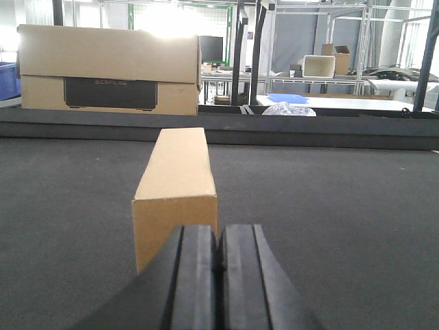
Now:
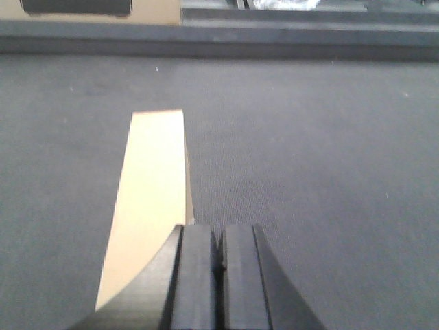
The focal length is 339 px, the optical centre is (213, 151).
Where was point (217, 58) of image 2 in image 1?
[228, 144]
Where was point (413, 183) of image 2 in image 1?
[420, 223]
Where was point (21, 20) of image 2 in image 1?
[61, 110]
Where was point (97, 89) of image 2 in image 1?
[120, 159]
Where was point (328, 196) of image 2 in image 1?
[338, 230]
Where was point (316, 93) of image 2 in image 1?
[319, 166]
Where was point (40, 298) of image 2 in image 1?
[55, 290]
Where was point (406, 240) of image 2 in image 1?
[420, 261]
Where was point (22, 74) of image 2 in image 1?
[55, 150]
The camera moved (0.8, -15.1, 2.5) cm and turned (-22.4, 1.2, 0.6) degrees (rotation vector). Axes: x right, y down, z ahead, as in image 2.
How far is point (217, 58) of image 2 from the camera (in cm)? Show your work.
In image 1: (228, 144)
Lens distortion: small
Corrected for the turn = (228, 144) rotated by (22.4, -1.2, -0.6) degrees = (221, 3)
Disparity in y = 3 − 58 = -55 px
Pixels from centre = 3 − 151 = -148 px
Depth = (focal length × move down − pixels from centre × move ahead) ÷ disparity = (339 × (-15.1) − (-148) × 2.5) ÷ (-55) = (-5118.9 − (-370)) ÷ (-55) = -4748.9 ÷ (-55) = 86.3 cm
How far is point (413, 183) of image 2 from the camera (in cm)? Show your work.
In image 1: (420, 223)
Lens distortion: small
Corrected for the turn = (420, 223) rotated by (22.4, -1.2, -0.6) degrees = (410, 87)
Disparity in y = 87 − 183 = -96 px
Pixels from centre = 87 − 151 = -64 px
Depth = (focal length × move down − pixels from centre × move ahead) ÷ disparity = (339 × (-15.1) − (-64) × 2.5) ÷ (-96) = (-5118.9 − (-160)) ÷ (-96) = -4958.9 ÷ (-96) = 51.7 cm
